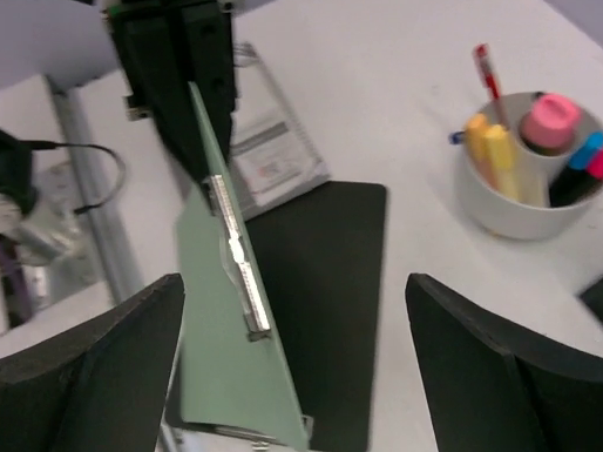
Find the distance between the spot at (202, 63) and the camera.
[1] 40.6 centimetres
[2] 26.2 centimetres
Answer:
[2] 26.2 centimetres
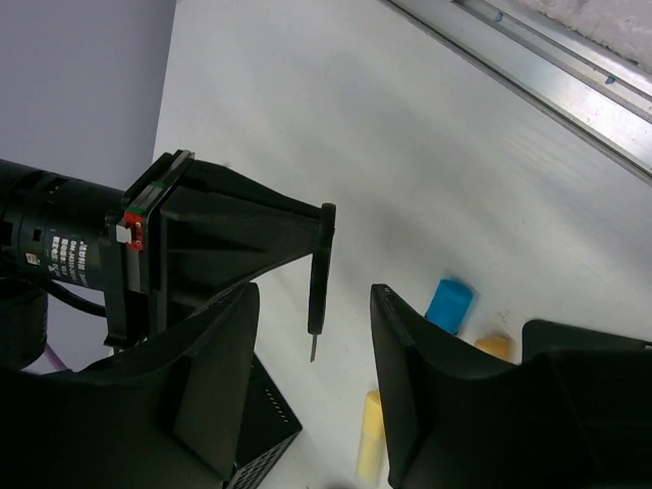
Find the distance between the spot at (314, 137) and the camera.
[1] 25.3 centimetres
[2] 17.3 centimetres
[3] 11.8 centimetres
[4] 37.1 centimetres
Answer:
[4] 37.1 centimetres
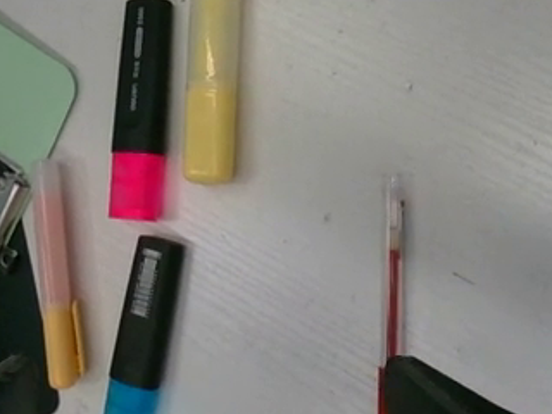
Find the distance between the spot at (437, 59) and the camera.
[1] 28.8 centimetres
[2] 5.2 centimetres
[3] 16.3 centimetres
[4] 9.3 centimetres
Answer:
[1] 28.8 centimetres
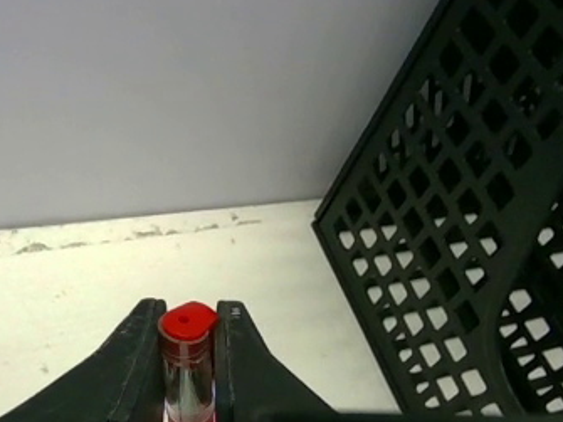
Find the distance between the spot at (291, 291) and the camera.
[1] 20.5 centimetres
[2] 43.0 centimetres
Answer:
[2] 43.0 centimetres
